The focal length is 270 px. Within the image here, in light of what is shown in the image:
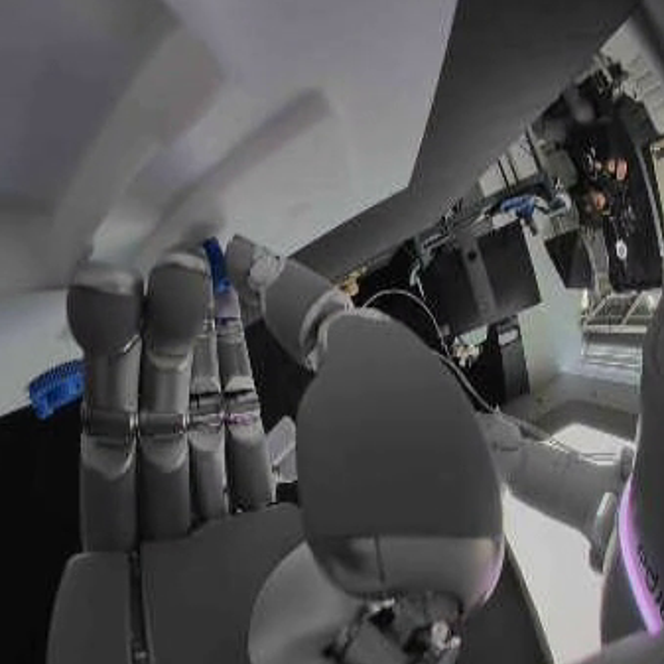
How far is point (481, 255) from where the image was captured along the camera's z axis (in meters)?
0.981

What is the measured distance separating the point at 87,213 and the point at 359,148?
11.8 cm

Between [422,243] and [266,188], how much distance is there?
105.6 centimetres

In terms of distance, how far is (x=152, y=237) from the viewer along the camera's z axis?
90 mm

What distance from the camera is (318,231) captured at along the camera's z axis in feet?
0.723

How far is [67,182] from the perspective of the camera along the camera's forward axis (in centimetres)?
4.2

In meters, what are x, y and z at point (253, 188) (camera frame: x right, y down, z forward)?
(-0.031, -0.049, 0.103)

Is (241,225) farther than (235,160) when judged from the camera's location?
Yes

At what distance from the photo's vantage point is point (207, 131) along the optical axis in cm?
6.3

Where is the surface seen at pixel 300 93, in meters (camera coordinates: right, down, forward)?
(-0.007, -0.060, 0.071)

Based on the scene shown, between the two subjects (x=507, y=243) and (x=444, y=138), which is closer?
(x=444, y=138)

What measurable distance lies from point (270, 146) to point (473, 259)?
1092 millimetres

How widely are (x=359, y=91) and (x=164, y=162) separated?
2.74 inches

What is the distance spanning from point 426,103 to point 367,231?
0.224 metres

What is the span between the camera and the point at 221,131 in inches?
2.63

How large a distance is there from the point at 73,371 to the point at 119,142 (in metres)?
0.195

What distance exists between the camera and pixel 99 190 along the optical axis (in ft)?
0.171

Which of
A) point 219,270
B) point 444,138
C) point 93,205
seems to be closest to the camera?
point 93,205

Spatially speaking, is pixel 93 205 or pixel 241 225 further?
pixel 241 225

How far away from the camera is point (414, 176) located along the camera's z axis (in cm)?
21.4

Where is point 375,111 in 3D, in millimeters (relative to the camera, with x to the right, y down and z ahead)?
(21, -74, 99)

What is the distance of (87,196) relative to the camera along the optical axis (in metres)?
0.050

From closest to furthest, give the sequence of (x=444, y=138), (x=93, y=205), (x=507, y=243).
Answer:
(x=93, y=205)
(x=444, y=138)
(x=507, y=243)
